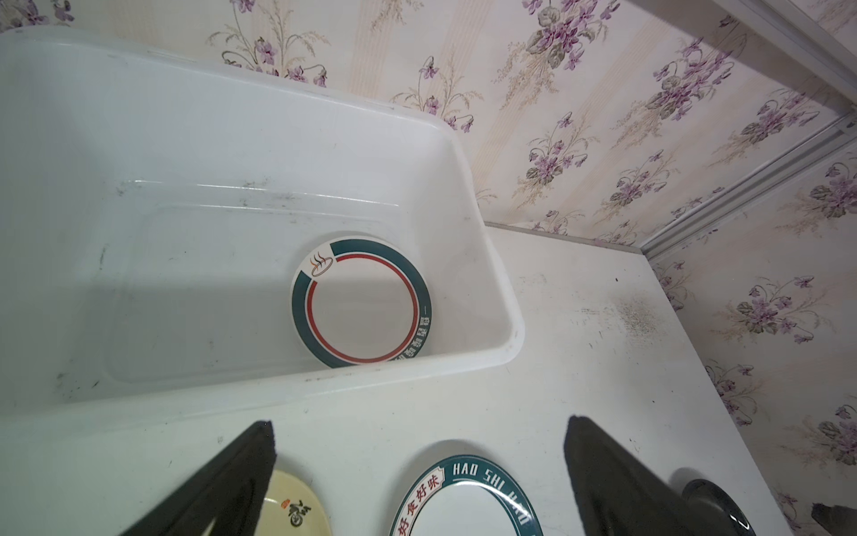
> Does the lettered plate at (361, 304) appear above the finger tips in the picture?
yes
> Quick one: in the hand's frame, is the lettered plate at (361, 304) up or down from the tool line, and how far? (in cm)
13.0 down
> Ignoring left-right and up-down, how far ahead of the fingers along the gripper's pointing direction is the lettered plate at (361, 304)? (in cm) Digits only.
26.2
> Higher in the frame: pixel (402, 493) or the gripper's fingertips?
the gripper's fingertips
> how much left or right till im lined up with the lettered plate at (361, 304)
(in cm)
7.9 left
